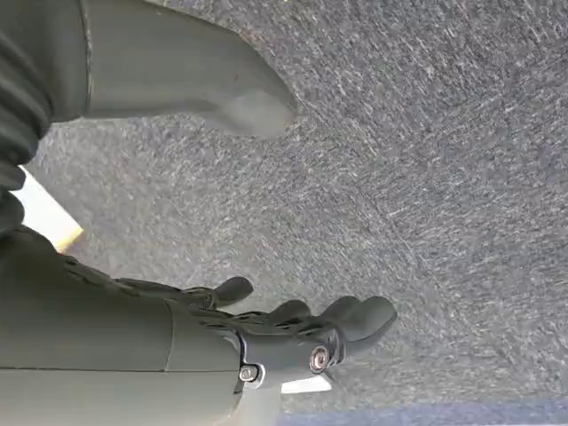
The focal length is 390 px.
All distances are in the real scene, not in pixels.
As the crow flies, the spot at x=530, y=233 to the spot at x=154, y=260 is 109.8cm.
The distance between the camera and the spot at x=414, y=123 comes out to 68.7cm.
Relative to the camera, the spot at x=530, y=233 sits at a depth of 70.6cm.
The spot at x=500, y=368 appears at a camera distance of 92.0cm.
The distance from the camera to the spot at x=63, y=202 is 135.7cm.
The estimated depth of the spot at x=274, y=287 from the camera is 112.6cm.
Looking at the spot at x=558, y=106 and the spot at x=154, y=260, the one further back is the spot at x=154, y=260.
